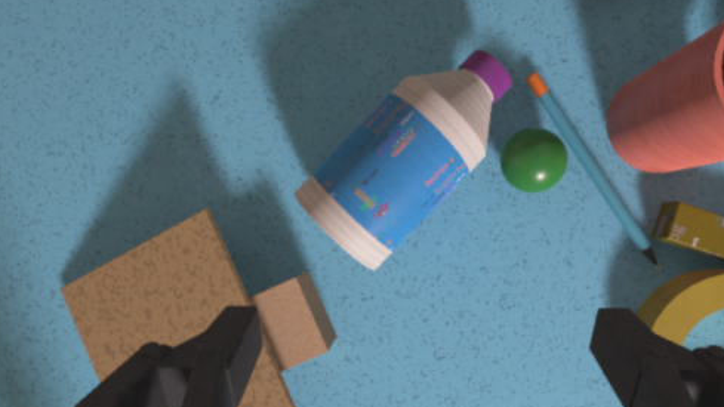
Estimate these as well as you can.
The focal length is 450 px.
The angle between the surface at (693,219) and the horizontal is 0 deg.
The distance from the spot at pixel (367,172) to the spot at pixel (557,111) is 5 inches.
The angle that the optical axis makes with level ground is 84 deg.
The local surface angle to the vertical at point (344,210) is 88 deg.
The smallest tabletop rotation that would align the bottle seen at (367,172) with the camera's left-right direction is 46 deg.
